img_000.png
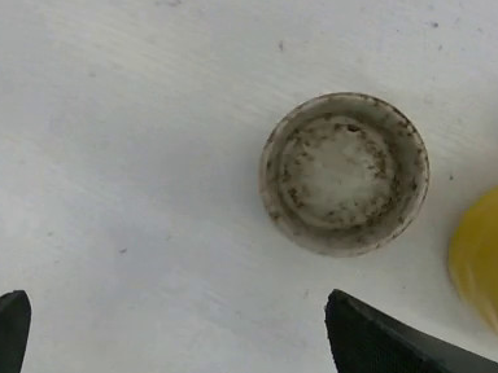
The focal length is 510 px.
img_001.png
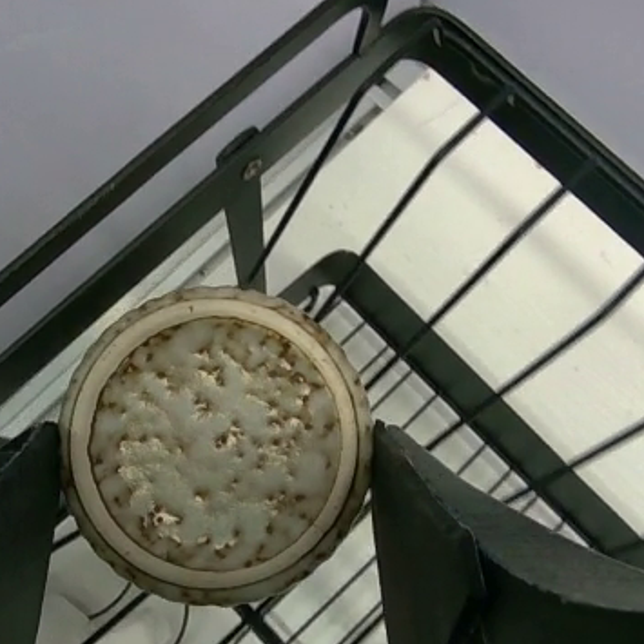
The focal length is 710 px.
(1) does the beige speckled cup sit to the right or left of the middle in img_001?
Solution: left
